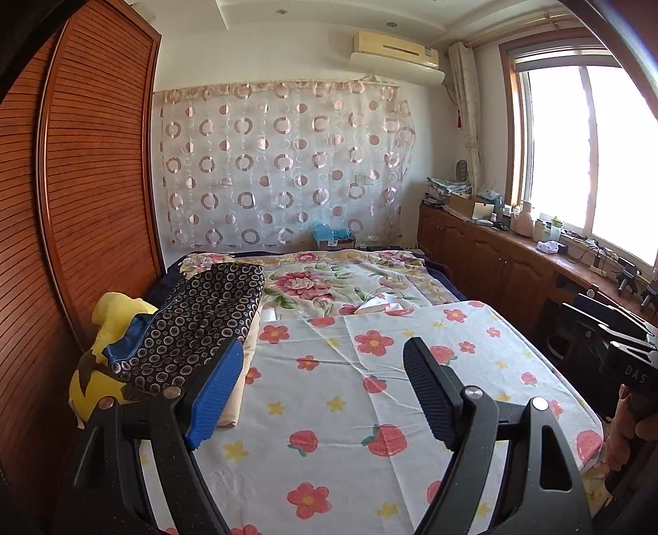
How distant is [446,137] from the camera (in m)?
1.96

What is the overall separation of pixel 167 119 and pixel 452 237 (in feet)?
8.33

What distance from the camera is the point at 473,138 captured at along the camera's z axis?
5.434 ft

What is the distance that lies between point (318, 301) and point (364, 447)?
79.4 centimetres

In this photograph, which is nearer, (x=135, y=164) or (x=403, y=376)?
(x=403, y=376)

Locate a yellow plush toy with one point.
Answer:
(105, 350)

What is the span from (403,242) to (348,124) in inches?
47.04

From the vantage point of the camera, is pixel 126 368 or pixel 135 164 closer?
pixel 126 368

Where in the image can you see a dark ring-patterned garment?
(198, 325)

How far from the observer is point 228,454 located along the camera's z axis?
22.0 cm

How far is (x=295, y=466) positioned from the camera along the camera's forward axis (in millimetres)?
214

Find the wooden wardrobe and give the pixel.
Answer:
(82, 206)

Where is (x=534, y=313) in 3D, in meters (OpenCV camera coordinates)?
(1.186, 0.208, 1.049)

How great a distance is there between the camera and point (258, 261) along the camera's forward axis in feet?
4.53

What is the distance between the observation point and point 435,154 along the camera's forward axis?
2.03m

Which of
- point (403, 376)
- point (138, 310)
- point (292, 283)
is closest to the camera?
point (403, 376)

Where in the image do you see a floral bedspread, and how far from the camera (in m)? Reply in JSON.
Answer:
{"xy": [329, 280], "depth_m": 1.208}

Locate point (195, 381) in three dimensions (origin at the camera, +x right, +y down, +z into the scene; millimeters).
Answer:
(-46, 38, 77)

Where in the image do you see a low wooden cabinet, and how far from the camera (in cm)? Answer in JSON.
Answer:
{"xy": [514, 268], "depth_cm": 119.6}

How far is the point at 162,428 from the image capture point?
0.05 m

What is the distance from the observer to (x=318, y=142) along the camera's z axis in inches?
72.88

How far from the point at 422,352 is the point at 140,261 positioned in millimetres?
1232
